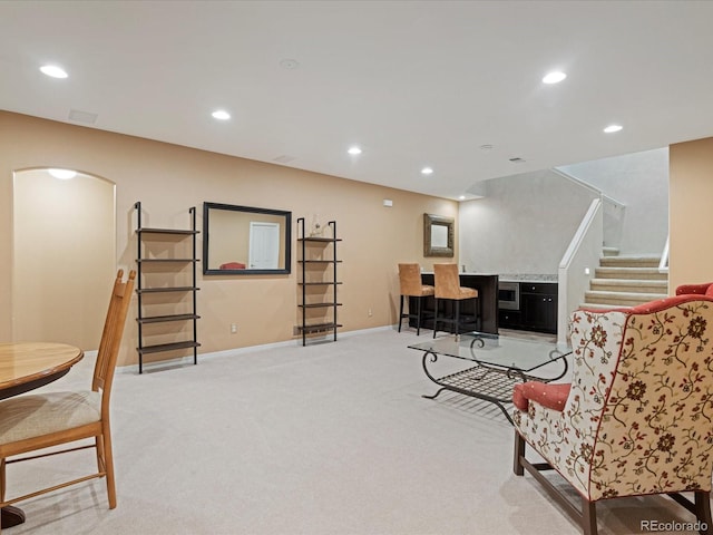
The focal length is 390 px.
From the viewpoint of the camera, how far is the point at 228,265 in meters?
4.86

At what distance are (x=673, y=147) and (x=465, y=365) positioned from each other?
11.0ft

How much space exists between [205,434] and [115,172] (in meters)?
2.98

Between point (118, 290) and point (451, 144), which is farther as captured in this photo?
point (451, 144)

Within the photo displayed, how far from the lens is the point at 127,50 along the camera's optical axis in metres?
2.49

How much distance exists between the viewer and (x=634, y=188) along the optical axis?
691 cm

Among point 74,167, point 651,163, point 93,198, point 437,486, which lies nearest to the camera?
point 437,486

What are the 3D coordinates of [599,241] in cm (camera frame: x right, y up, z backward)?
(403, 43, -644)

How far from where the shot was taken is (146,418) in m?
2.88

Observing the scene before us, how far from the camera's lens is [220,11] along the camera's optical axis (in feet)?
6.93

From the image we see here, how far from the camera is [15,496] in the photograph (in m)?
1.90

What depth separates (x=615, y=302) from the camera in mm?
5570

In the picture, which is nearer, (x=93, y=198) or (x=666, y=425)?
(x=666, y=425)

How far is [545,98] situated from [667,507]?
2.87m

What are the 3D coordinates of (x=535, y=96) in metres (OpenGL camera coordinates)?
(1.45, 1.39, -3.15)

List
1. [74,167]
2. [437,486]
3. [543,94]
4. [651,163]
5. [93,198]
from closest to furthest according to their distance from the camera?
[437,486], [543,94], [74,167], [93,198], [651,163]

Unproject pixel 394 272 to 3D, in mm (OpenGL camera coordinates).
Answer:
(690, -90, -6973)

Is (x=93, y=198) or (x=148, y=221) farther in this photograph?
(x=93, y=198)

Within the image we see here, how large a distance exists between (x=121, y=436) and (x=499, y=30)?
11.4 ft

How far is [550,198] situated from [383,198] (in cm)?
312

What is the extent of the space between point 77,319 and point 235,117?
3.40m

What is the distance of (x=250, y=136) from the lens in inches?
164

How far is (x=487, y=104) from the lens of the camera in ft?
10.9
